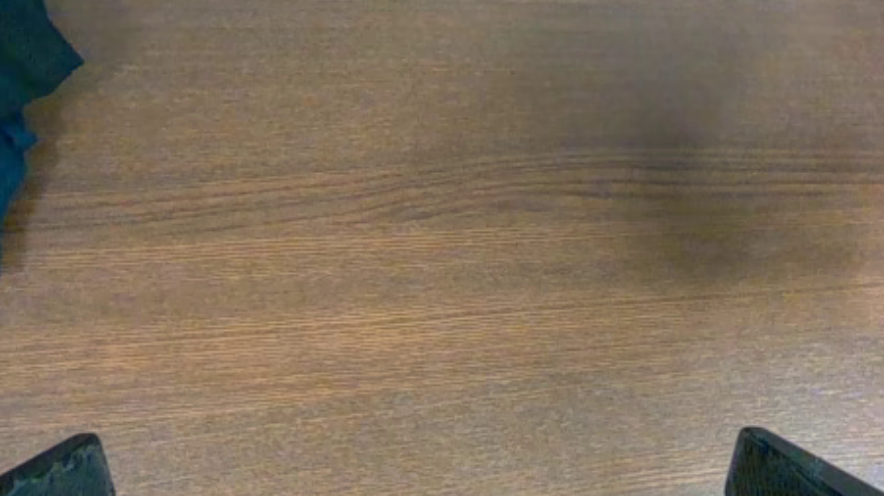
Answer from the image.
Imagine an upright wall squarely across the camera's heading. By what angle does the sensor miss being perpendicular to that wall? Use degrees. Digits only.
24
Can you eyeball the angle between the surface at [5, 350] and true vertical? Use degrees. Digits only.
90
